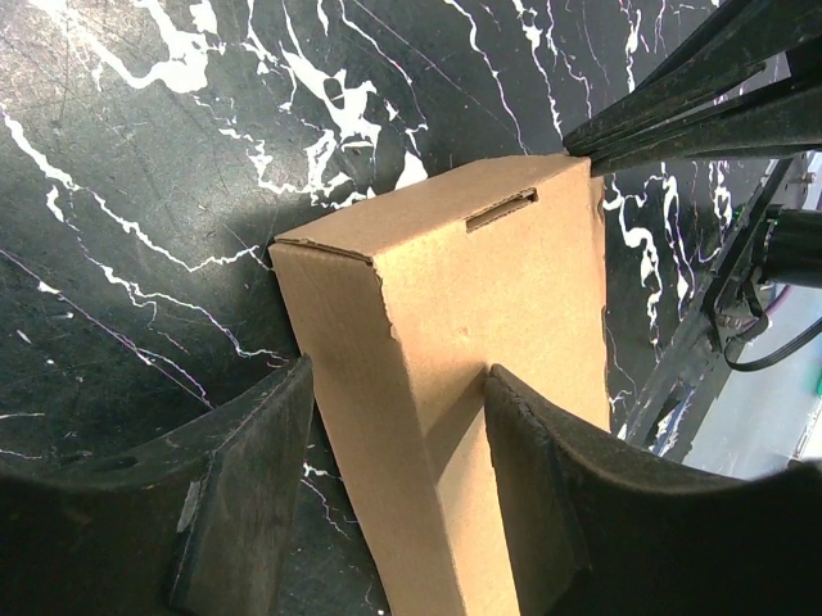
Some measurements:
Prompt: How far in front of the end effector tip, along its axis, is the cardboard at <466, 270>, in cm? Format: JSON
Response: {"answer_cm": 1.1}

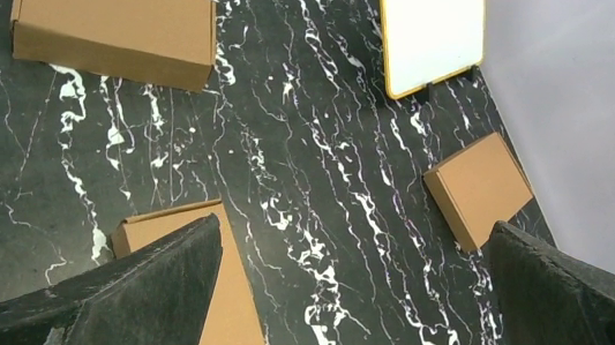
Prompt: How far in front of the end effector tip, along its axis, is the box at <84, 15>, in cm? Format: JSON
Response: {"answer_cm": 30.8}

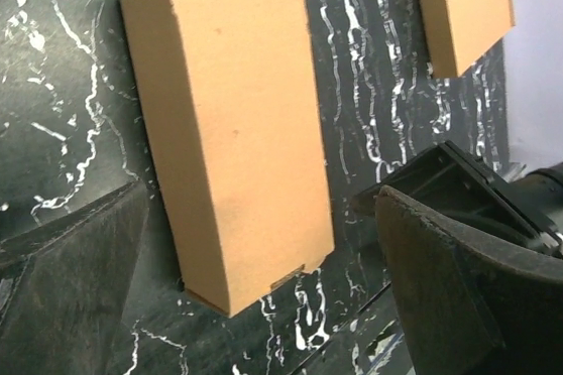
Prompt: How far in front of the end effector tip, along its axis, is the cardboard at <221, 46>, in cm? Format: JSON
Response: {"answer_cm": 8.5}

